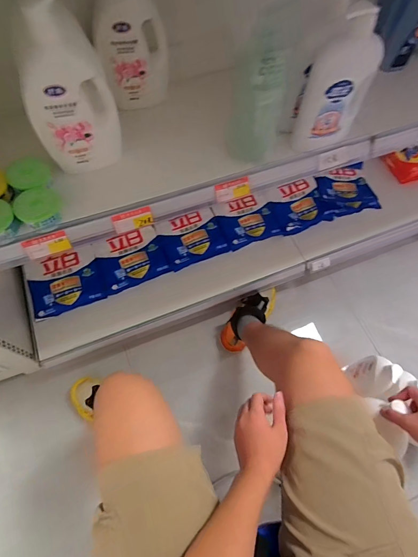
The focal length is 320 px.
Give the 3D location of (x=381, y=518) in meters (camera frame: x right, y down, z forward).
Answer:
(0.231, 0.322, 0.434)

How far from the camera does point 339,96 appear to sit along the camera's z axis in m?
0.527

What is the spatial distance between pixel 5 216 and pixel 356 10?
0.625 m

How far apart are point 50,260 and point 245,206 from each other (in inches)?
26.87

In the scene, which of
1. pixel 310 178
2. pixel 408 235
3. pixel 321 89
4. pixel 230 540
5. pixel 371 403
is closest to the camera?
pixel 230 540

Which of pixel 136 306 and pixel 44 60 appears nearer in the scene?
pixel 44 60

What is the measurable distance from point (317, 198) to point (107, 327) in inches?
33.28

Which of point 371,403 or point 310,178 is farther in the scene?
point 310,178

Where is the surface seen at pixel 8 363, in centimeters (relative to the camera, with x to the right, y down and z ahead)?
(-54.4, 23.0, 88.9)

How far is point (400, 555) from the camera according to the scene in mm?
410

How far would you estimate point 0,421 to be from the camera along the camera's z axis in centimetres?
98.6

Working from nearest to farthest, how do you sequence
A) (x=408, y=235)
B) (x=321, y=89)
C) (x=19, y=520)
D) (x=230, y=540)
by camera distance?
1. (x=230, y=540)
2. (x=321, y=89)
3. (x=19, y=520)
4. (x=408, y=235)

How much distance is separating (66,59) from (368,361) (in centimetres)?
101.4

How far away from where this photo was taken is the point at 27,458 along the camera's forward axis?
0.942 m

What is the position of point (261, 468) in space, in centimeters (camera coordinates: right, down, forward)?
(8.1, 29.2, 49.9)

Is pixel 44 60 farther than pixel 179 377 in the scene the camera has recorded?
No

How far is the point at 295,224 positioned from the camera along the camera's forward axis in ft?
3.655

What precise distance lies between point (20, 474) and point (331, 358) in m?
0.926

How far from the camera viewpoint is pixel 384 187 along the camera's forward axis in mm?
1256

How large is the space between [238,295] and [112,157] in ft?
2.115

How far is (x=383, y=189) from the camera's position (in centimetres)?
125.6

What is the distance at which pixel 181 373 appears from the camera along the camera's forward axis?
1.032m

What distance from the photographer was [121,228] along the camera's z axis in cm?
57.4
